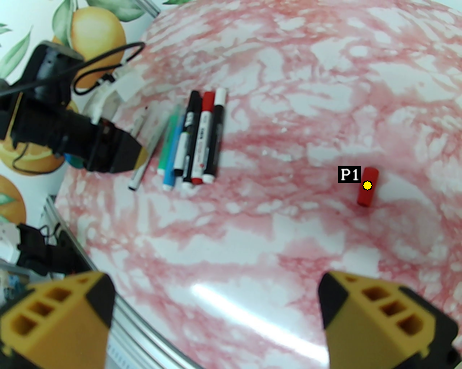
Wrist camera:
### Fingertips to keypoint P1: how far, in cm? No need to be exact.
19 cm.

